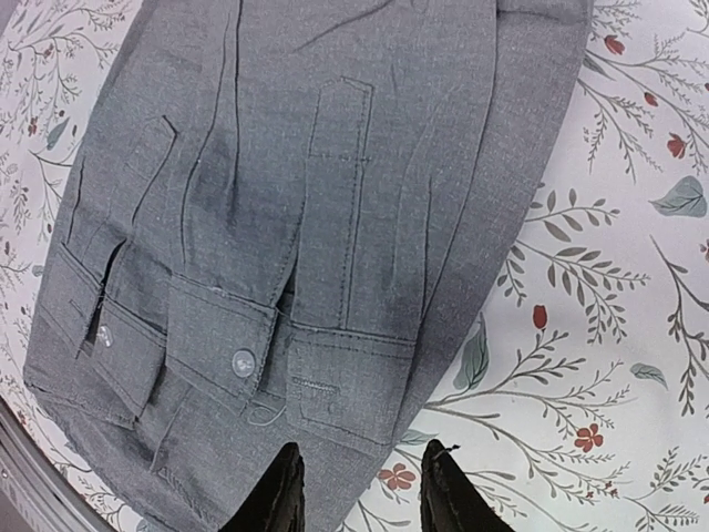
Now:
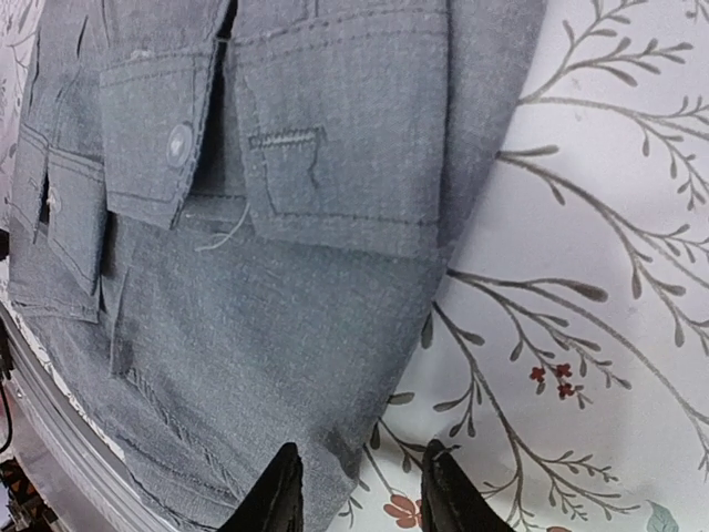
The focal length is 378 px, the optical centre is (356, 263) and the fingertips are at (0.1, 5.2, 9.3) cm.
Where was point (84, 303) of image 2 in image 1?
[122, 414]
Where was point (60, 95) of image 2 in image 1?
[116, 255]
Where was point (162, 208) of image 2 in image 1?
[227, 397]
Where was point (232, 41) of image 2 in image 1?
[290, 321]
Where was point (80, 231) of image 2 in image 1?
[134, 371]
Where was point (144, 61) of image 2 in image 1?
[218, 295]
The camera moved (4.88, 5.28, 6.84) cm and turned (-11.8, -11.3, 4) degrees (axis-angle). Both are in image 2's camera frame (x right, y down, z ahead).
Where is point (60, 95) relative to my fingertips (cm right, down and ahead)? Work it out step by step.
Same point in image 1: (116, 255)
Lens distortion: too large to triangulate
Depth ≈ 11.7 cm
Right of the camera ≈ -12.8 cm
Down from the camera ≈ -7.3 cm
Offset = (right, down, depth) - fingertips = (-12.8, -7.3, 11.7) - (0.1, 5.2, 9.3) = (-12.9, -12.5, 2.4) cm
If I closed now, would that point be between the fingertips? no
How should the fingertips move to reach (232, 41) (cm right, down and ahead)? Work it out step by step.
Same point in image 1: (290, 321)
Lens distortion: too large to triangulate
Depth ≈ 7.6 cm
Right of the camera ≈ -3.0 cm
Down from the camera ≈ -5.3 cm
Offset = (right, down, depth) - fingertips = (-3.0, -5.3, 7.6) - (0.1, 5.2, 9.3) = (-3.1, -10.5, -1.7) cm
If I closed now, would that point be between the fingertips? no
